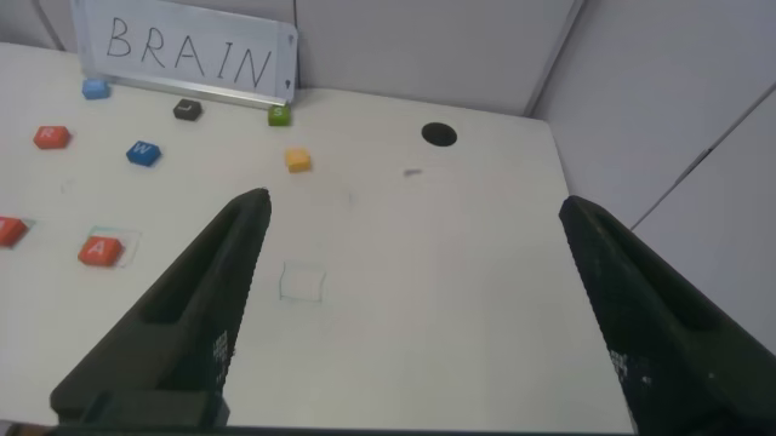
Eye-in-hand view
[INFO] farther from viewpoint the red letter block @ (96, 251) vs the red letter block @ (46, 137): The red letter block @ (46, 137).
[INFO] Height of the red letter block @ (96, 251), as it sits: 17 mm.
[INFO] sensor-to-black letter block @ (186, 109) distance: 587 mm.
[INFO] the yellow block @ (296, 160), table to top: 17 mm.
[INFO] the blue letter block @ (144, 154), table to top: 17 mm.
